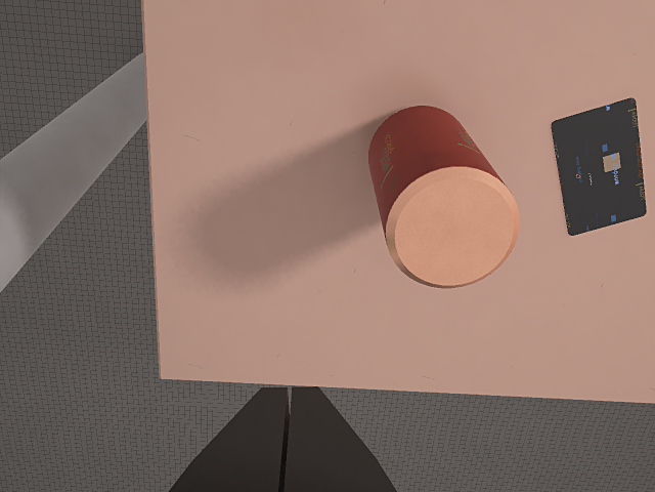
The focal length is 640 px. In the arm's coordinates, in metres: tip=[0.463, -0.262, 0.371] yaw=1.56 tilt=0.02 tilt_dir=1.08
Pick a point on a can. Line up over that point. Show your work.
Can: at (440, 200)
Going straight down, the gripper lands at: (305, 103)
Offset right in the picture ≈ 0.065 m
Offset up in the picture ≈ -0.017 m
Picture right, in the arm's axes = (cos(yaw), sin(yaw)) = (cos(1.56), sin(1.56)) = (0.011, 1.000)
Picture up, in the arm's axes = (-sin(yaw), cos(yaw)) = (-1.000, 0.011)
Move = offset right * picture right + offset up * picture up = 0.065 * (0.011, 1.000) + (-0.017) * (-1.000, 0.011) = (0.018, 0.065) m
Goal = tip + move = (0.463, -0.262) + (0.018, 0.065) = (0.481, -0.197) m
Length of the move = sqrt(0.018^2 + 0.065^2) = 0.067 m
Already lined up (within 0.02 m)? 0.067 >= 0.02, so no
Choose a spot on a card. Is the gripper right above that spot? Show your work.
Card: at (600, 166)
Going straight down, the gripper lands at: (305, 103)
Offset right in the picture ≈ 0.194 m
Offset up in the picture ≈ -0.048 m
Picture right, in the arm's axes = (cos(yaw), sin(yaw)) = (cos(1.56), sin(1.56)) = (0.011, 1.000)
Picture up, in the arm's axes = (-sin(yaw), cos(yaw)) = (-1.000, 0.011)
Move = offset right * picture right + offset up * picture up = 0.194 * (0.011, 1.000) + (-0.048) * (-1.000, 0.011) = (0.050, 0.193) m
Goal = tip + move = (0.463, -0.262) + (0.050, 0.193) = (0.513, -0.069) m
Length of the move = sqrt(0.050^2 + 0.193^2) = 0.199 m
Lined up (within 0.02 m)? 0.199 >= 0.02, so no
